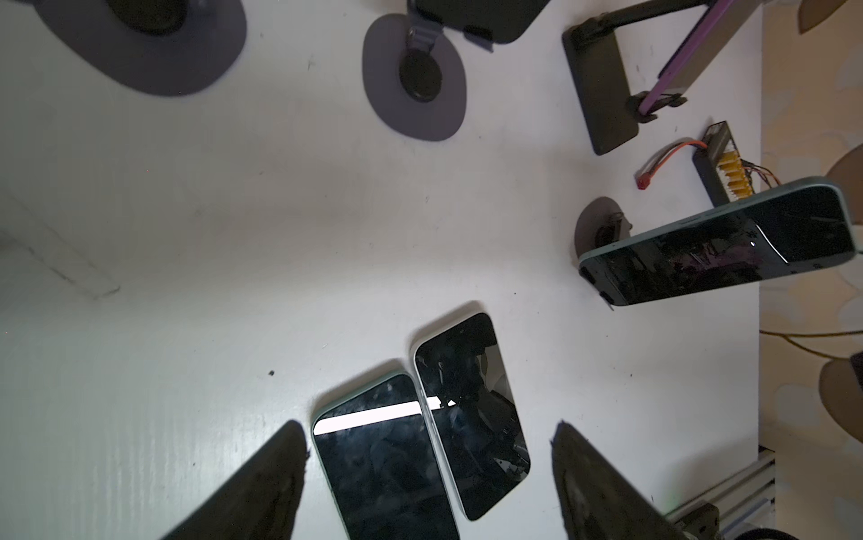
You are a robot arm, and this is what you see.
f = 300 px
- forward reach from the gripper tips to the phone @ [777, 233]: 12 centimetres.
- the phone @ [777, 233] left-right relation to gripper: Right.
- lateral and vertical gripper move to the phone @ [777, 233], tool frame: Right 22 centimetres, then up 2 centimetres.
